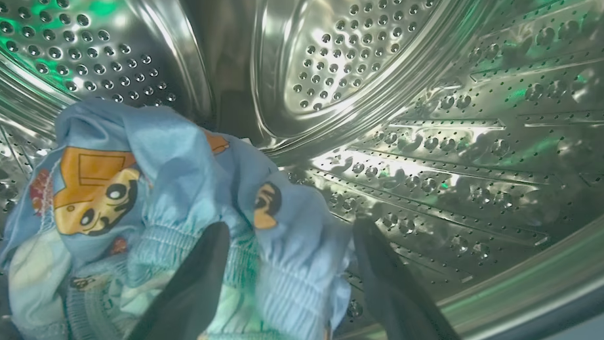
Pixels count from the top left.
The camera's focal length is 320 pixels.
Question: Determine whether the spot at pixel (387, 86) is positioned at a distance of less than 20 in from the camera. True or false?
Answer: True

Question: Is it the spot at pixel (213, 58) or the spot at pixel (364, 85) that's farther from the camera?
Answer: The spot at pixel (364, 85)

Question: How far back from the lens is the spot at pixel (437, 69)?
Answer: About 12.1 in

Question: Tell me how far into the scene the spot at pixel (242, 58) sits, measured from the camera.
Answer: About 11.2 in

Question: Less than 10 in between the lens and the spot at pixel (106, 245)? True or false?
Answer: True

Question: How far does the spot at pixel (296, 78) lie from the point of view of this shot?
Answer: About 12.2 in

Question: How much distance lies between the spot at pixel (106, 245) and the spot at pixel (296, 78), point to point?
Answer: About 8.7 in

